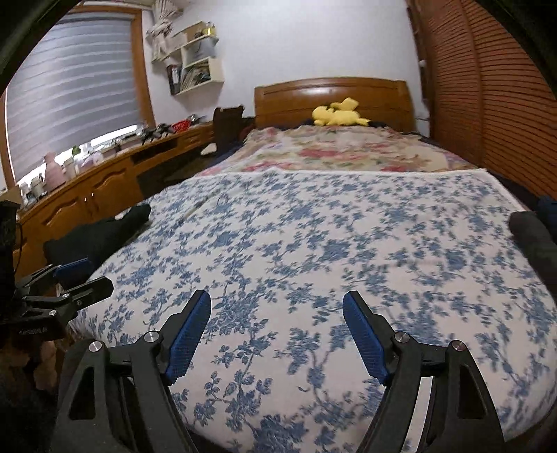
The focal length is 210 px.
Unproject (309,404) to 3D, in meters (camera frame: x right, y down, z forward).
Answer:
(0.030, 0.147, 0.148)

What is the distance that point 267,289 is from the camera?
0.291 meters

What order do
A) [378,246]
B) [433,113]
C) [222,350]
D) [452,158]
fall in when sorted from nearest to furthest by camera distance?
[222,350] → [378,246] → [452,158] → [433,113]

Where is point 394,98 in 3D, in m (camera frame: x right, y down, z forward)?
(1.014, -1.191, 1.343)

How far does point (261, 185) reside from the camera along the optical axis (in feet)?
2.239

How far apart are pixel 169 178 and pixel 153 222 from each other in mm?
1037

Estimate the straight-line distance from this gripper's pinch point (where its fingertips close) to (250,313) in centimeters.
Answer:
14.1

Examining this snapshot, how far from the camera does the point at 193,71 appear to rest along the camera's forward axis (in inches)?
61.30

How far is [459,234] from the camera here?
322 millimetres

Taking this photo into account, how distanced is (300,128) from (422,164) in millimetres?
1077

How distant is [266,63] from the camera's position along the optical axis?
153.9 cm

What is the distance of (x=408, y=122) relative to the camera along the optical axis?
1395 millimetres

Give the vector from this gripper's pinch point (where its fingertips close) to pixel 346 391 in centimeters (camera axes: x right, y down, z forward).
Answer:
(6.2, 10.1, 2.0)

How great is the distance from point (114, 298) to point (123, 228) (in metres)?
0.263

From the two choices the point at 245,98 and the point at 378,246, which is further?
the point at 245,98

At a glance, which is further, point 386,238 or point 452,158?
point 452,158

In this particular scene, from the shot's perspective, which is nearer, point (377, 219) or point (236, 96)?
point (377, 219)

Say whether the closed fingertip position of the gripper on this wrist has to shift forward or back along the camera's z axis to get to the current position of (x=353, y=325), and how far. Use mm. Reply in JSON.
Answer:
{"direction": "back", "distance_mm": 32}

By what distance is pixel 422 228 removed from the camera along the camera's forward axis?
1.184 ft

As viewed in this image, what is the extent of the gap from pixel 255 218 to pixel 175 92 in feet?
6.932

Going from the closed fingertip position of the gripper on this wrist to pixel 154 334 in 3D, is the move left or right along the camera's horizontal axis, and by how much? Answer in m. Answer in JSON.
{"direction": "left", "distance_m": 0.051}

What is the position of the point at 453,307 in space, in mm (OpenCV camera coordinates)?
(232, 90, 198)

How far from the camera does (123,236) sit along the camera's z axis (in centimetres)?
46.6

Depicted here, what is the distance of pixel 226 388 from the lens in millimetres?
172

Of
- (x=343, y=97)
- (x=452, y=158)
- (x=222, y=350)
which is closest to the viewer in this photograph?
(x=222, y=350)

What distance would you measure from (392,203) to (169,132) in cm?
180.5

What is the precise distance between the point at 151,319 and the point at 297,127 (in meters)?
1.677
